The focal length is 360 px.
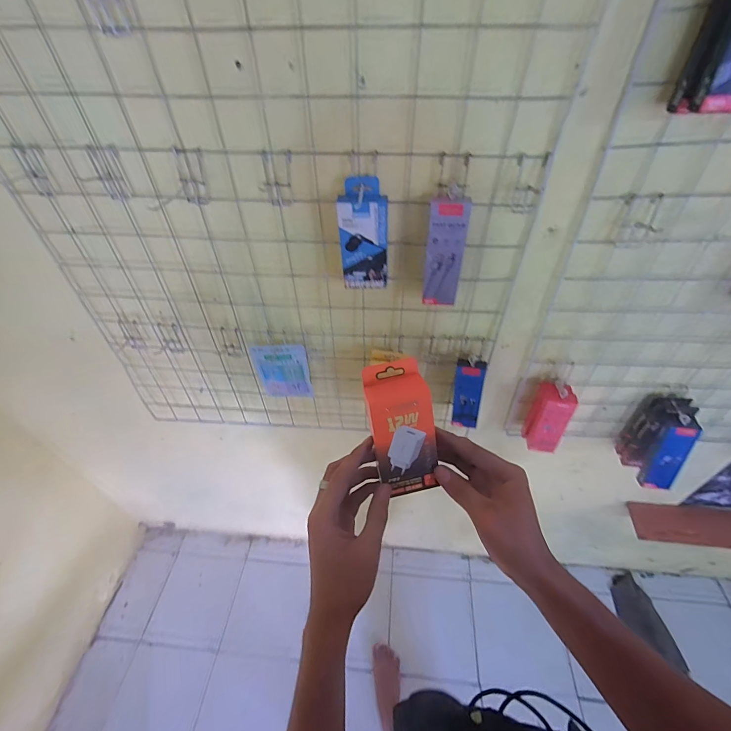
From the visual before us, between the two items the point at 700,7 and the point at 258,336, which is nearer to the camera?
the point at 700,7

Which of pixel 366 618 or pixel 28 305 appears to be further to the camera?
pixel 366 618

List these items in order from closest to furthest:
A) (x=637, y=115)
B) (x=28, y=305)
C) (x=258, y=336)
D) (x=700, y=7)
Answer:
(x=700, y=7), (x=637, y=115), (x=258, y=336), (x=28, y=305)

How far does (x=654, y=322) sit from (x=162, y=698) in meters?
1.670

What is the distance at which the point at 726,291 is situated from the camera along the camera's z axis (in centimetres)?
52.2

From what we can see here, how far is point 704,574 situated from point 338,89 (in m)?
1.872

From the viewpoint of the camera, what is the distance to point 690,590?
128.3cm

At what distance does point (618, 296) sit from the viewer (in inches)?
21.17

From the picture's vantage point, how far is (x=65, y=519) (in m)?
1.244

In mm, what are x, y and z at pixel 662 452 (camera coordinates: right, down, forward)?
(562, 165, 676)

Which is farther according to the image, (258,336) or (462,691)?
(462,691)

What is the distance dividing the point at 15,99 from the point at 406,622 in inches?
63.63

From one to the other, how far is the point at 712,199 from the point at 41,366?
5.073 feet

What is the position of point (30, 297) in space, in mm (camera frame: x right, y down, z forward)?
(-920, -185, 978)

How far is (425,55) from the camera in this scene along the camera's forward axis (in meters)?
0.371

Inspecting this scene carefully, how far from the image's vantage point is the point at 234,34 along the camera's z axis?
0.375 m

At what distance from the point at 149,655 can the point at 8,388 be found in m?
0.980

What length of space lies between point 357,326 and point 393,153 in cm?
27.4

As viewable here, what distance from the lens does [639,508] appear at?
965mm

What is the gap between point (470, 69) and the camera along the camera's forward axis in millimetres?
374

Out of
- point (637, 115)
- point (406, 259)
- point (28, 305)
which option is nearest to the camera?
point (637, 115)

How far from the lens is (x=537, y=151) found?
1.391 ft

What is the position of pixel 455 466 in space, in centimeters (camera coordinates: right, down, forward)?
(9.6, 10.8, 38.2)
